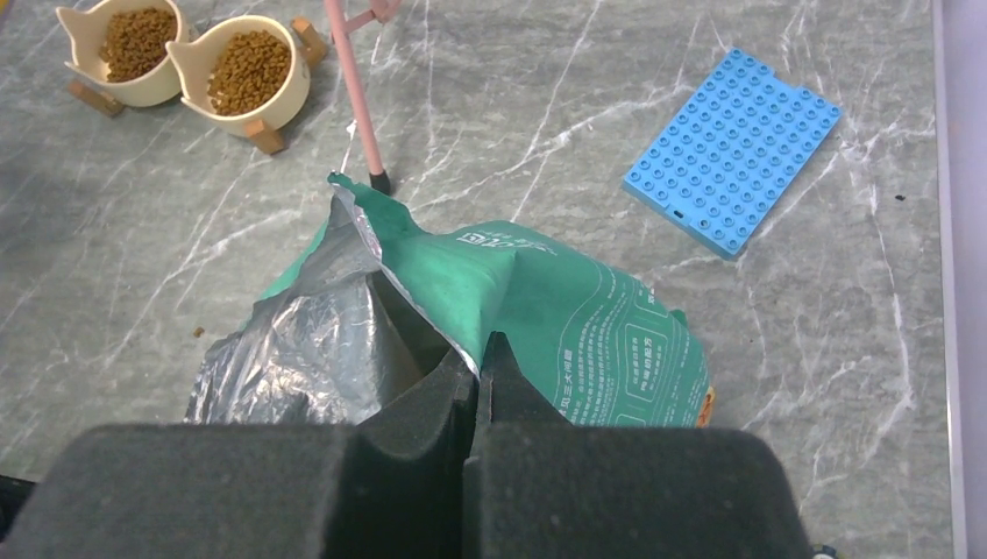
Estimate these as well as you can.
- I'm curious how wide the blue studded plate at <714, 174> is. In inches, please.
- Close to 5 inches.
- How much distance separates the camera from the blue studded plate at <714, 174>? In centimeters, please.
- 49 centimeters.
